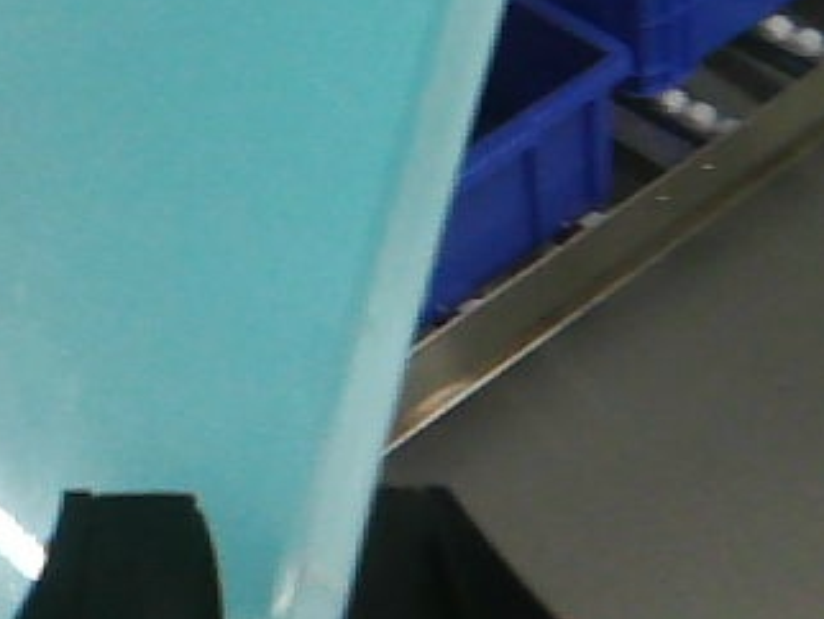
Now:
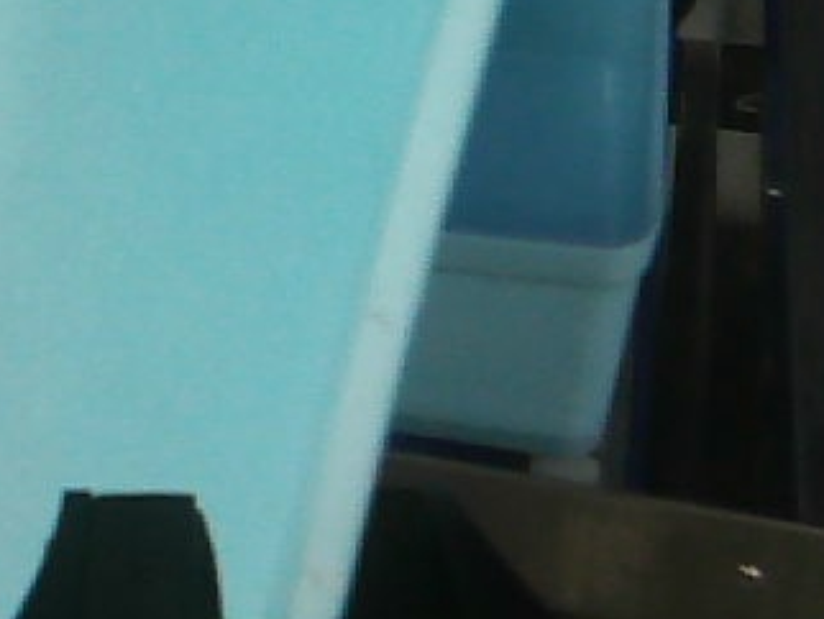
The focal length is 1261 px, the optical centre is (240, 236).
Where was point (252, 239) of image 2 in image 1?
[252, 239]
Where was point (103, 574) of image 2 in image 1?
on the gripper
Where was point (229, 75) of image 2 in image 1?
[229, 74]
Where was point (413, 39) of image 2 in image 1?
[415, 38]
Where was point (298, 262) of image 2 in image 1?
[299, 262]
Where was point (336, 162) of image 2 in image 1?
[337, 162]
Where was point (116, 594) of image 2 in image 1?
on the gripper
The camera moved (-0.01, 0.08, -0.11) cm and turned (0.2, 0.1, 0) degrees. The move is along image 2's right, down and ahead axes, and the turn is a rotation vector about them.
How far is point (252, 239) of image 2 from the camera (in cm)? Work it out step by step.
In image 1: (252, 239)
Lens distortion: small
Corrected for the turn = (252, 239) rotated by (-0.2, -0.1, 0) degrees = (250, 243)
Disparity in y = 243 − 239 = 4 px, too small to triangulate
Depth ≈ 20.4 cm
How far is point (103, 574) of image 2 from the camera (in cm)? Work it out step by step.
In image 1: it moves with the camera, so can't triangulate
Depth ≈ 9.6 cm
